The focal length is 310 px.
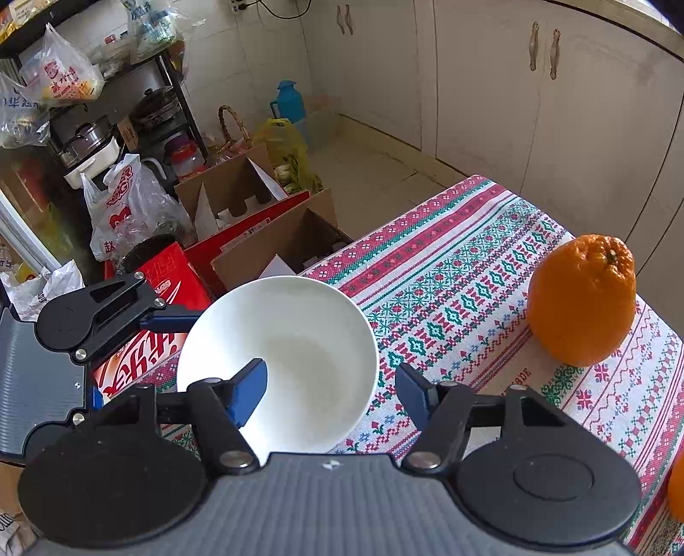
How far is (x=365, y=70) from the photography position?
3.568ft

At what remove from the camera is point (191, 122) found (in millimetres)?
1005

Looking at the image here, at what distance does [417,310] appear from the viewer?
0.227 m

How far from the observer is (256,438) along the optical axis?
147 millimetres

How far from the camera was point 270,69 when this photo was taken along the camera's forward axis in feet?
4.158

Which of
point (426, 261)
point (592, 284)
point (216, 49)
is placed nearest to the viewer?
point (592, 284)

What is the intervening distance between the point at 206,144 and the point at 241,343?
122.0 centimetres

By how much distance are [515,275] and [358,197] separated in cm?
103.0

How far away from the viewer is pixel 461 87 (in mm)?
784

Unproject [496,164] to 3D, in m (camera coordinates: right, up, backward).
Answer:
(0.534, 0.418, -0.865)

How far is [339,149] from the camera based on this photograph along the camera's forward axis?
4.660ft

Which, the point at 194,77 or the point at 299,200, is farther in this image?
the point at 194,77

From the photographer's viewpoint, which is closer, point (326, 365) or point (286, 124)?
point (326, 365)

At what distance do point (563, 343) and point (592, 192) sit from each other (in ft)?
2.521

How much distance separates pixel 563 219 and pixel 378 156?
2.826ft

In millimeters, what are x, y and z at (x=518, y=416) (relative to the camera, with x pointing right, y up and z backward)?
(48, -32, -67)

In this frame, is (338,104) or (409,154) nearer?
(409,154)

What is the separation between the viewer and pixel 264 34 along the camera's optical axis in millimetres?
1114

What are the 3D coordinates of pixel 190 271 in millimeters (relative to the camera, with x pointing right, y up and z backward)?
(-238, 37, -501)

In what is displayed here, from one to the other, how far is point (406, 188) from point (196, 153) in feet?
2.842

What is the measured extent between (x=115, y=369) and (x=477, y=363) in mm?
485

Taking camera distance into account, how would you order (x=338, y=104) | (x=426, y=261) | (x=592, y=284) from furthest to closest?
(x=338, y=104) > (x=426, y=261) > (x=592, y=284)

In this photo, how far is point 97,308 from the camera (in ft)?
0.520
